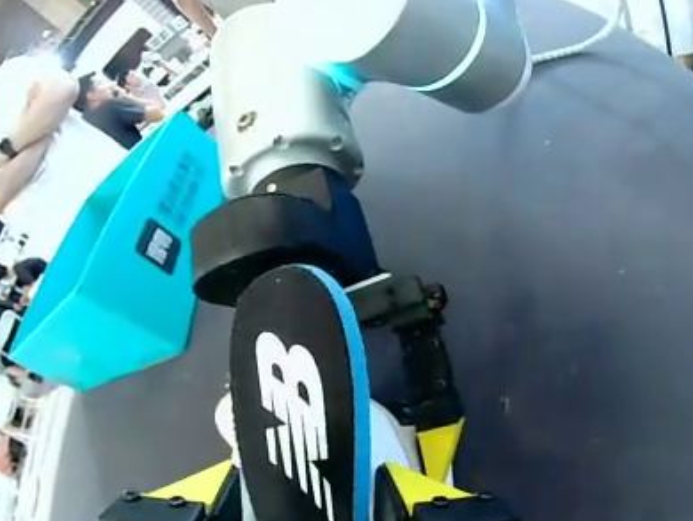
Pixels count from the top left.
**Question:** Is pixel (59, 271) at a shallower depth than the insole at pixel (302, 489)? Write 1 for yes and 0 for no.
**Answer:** 0

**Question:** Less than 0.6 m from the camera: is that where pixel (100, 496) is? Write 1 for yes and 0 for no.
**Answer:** 1

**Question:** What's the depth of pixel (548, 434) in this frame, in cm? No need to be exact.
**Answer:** 16 cm

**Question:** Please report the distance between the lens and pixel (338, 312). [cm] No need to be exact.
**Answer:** 10 cm

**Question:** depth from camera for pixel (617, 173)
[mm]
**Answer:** 232 mm

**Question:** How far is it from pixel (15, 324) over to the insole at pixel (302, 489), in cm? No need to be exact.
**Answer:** 407 cm

